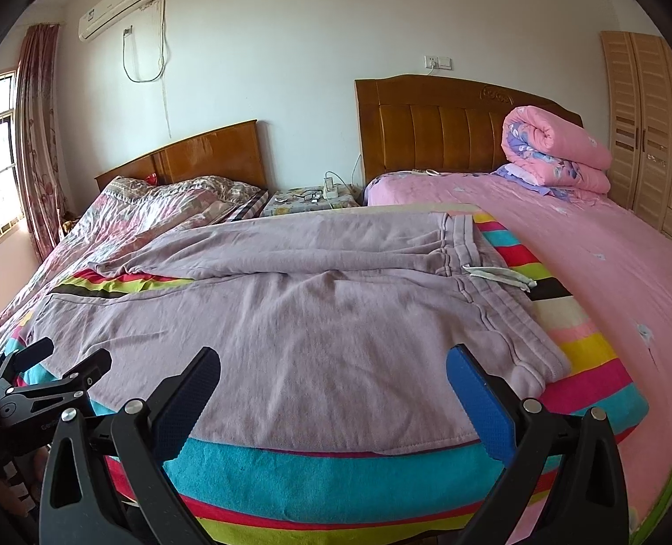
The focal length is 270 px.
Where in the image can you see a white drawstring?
(500, 276)

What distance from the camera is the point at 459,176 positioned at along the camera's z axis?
1.274 metres

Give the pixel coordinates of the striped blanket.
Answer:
(333,478)

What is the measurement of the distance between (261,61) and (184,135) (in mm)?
703

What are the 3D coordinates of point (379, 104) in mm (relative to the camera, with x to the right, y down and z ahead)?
(242, -935, 1294)

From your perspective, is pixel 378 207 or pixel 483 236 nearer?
pixel 483 236

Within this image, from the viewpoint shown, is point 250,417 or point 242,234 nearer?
point 250,417

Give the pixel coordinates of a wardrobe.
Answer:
(644, 127)

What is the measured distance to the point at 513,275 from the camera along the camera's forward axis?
1.047ft

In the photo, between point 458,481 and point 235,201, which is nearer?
point 458,481

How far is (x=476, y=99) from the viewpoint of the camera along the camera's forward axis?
48.86 inches

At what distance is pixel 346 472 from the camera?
0.545 ft

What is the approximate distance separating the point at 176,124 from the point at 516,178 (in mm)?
2131

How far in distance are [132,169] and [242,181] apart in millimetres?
935

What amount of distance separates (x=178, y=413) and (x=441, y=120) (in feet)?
5.466

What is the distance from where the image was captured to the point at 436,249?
1.353ft

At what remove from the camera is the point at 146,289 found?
1.346 ft

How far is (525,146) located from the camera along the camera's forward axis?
41.97 inches

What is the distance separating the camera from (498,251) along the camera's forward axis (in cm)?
41.1

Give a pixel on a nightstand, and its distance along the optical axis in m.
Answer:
[310,198], 1.432 m

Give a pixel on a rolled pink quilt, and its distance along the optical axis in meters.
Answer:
[552,158], 0.936 meters

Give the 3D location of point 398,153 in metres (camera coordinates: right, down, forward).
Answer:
(0.352, -0.665, 1.396)
